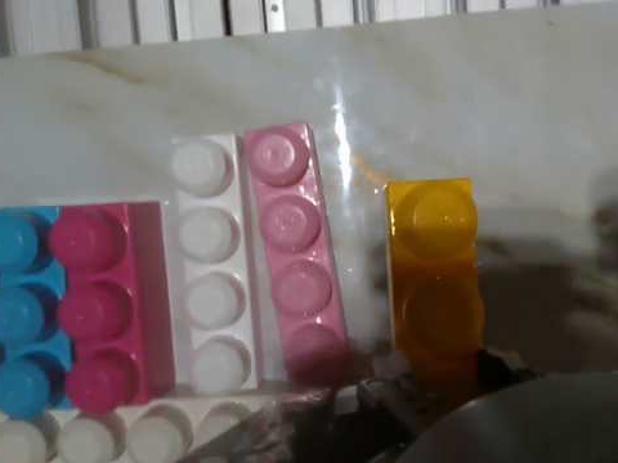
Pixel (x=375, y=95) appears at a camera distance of 29 cm.
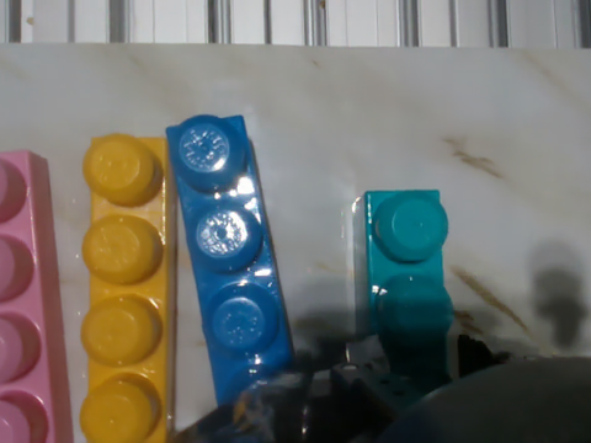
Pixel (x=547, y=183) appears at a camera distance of 26 cm.
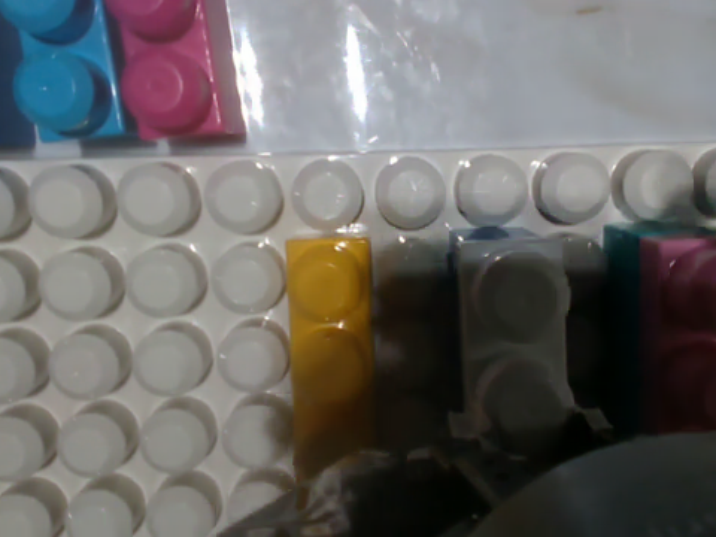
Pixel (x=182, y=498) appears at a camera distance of 27 cm.
